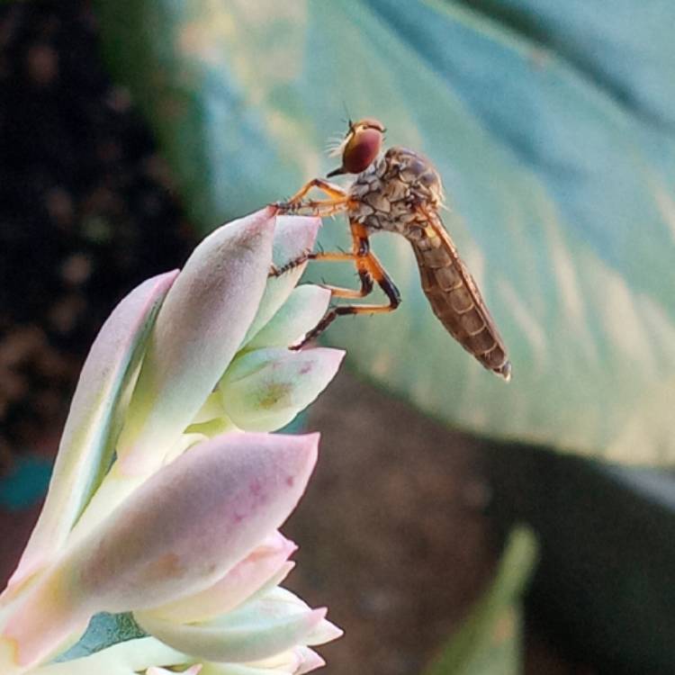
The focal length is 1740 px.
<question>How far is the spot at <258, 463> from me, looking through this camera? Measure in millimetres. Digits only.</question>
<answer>72</answer>
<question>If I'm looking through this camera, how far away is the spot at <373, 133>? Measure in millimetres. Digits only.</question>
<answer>114</answer>
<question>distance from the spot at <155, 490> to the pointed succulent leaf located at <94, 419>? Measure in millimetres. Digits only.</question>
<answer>8</answer>
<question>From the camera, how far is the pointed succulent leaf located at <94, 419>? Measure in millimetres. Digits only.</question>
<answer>80</answer>
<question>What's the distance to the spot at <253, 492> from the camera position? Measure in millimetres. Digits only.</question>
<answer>72</answer>
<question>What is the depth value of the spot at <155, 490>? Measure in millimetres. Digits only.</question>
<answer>73</answer>
